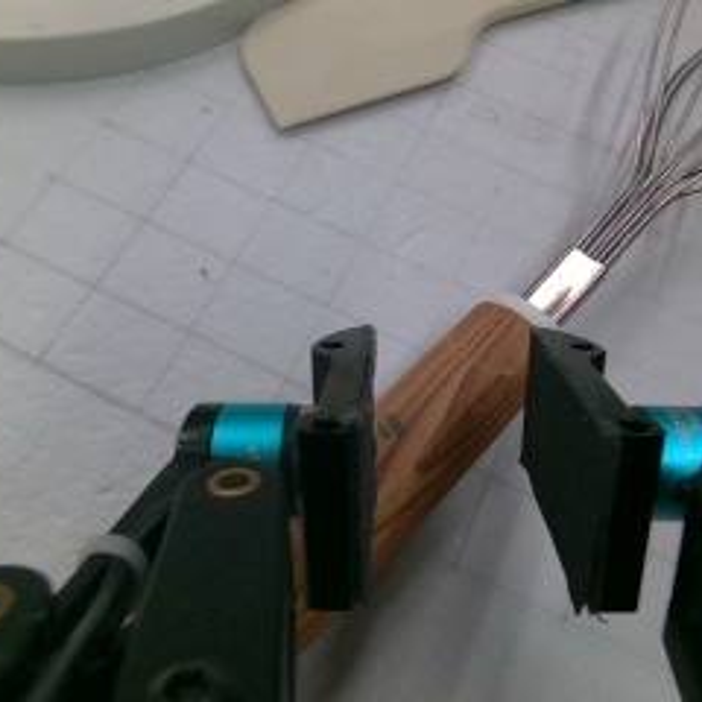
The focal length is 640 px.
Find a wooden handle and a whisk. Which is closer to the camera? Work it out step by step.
Wooden handle: at (446, 408), depth: about 10.6 cm
Whisk: at (697, 153), depth: about 17.7 cm
Compare the depths: 10.6 < 17.7
Closer to the camera: wooden handle
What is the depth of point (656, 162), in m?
0.17
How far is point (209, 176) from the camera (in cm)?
15.3
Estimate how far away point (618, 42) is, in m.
0.19
